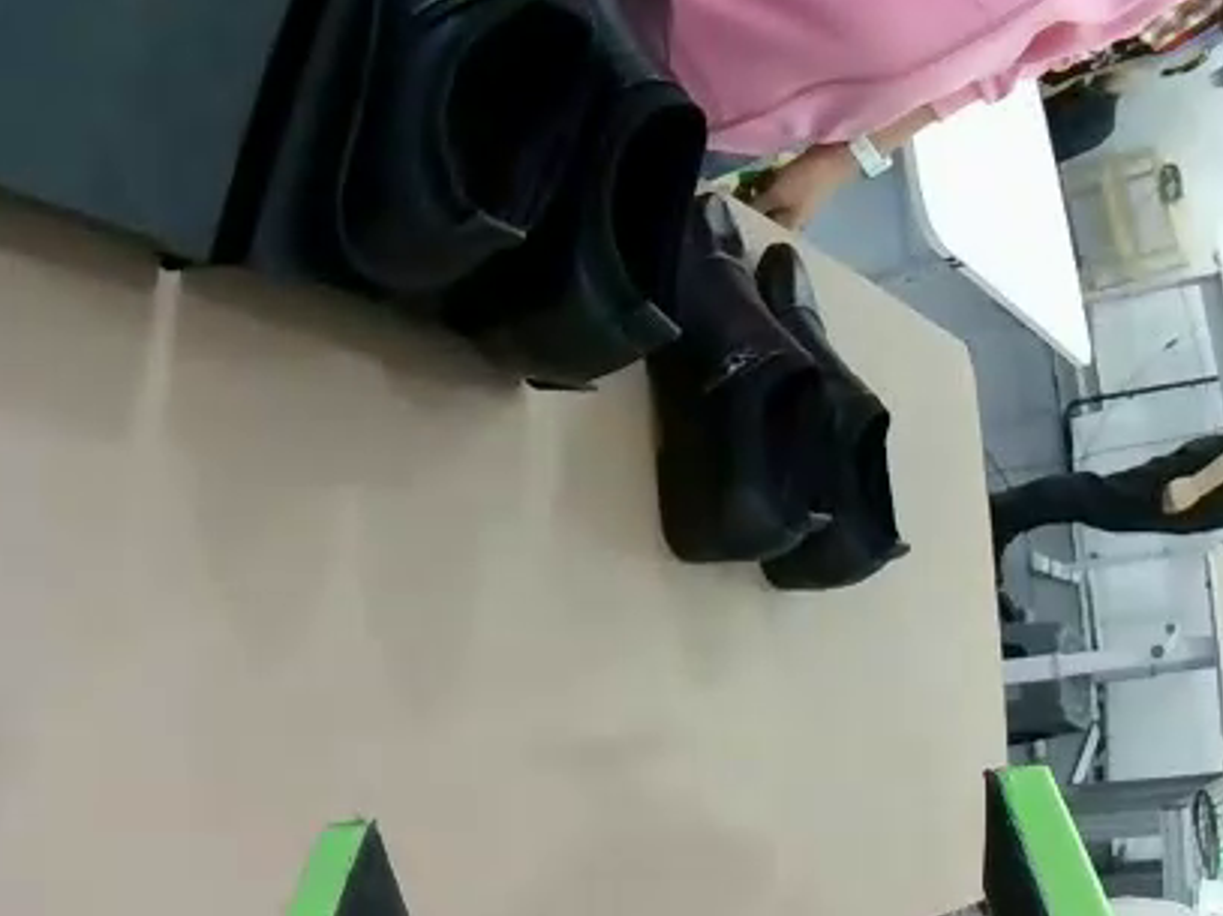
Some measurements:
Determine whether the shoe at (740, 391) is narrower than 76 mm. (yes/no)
no
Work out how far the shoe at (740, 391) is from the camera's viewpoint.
Approximately 67.5 cm.
